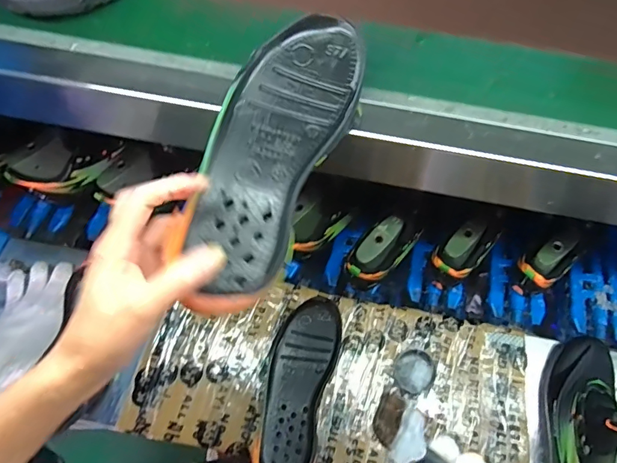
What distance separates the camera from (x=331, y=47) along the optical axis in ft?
1.230

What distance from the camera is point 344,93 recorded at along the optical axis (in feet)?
1.211

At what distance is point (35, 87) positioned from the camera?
2.082ft

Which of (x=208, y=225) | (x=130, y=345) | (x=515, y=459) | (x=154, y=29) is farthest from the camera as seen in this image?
(x=515, y=459)

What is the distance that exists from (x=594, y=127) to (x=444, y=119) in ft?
0.473

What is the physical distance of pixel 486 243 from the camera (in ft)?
2.177

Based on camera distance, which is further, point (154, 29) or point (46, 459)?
point (154, 29)

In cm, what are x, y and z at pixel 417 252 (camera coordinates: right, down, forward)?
(19.2, 3.4, 75.4)

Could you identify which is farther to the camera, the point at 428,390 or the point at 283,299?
the point at 283,299

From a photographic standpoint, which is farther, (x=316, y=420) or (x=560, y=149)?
(x=316, y=420)

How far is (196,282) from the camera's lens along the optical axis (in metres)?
0.306

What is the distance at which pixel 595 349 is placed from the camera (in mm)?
607

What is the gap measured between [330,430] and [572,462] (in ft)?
1.035

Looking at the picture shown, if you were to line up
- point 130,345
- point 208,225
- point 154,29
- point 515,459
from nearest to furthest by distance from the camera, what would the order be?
point 130,345 < point 208,225 < point 154,29 < point 515,459

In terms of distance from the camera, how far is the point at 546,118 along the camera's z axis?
0.388 meters

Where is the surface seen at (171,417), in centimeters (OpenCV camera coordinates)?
(-18.4, 25.6, 66.1)

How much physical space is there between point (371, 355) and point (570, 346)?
29.7cm

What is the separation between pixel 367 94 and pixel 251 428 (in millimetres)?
484

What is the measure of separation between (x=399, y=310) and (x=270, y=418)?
0.238 metres

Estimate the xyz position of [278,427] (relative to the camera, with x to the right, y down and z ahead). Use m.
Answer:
(-0.035, 0.261, 0.623)

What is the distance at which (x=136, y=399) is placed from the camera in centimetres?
67.4

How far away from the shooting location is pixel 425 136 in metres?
0.382

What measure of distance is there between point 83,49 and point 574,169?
46.3cm
